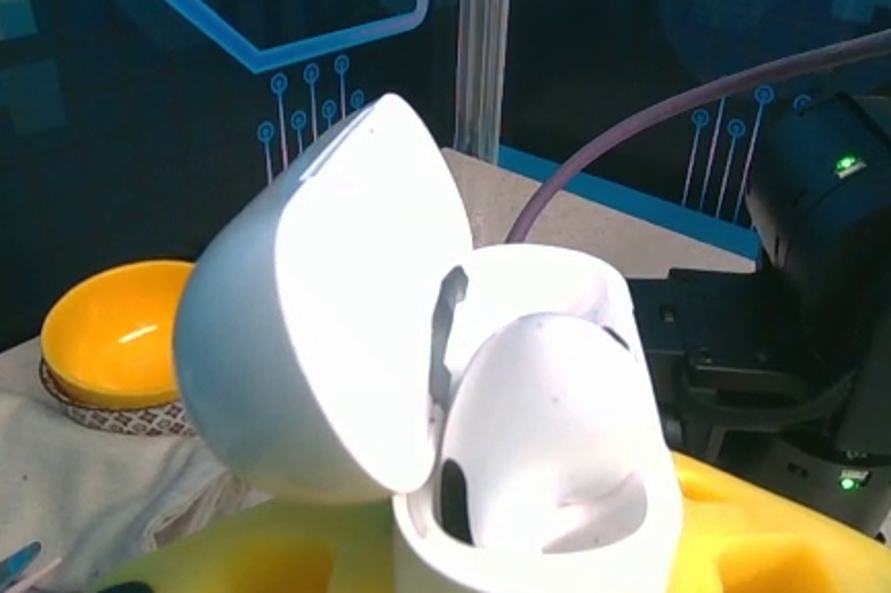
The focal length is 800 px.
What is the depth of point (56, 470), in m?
0.42
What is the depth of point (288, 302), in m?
0.05
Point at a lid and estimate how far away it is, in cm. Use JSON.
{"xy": [311, 296], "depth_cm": 4.8}
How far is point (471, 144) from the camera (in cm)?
91.3
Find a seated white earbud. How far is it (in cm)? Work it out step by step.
Position in the image: (551, 429)
Edges: (446, 429), (662, 437)
Span in pixels = √((662 - 446)² + (437 - 429)²) = 216 px
Real span ≈ 1.6 cm
Depth = focal length × real span / span in pixels = 800 × 1.6 / 216 = 5.9 cm
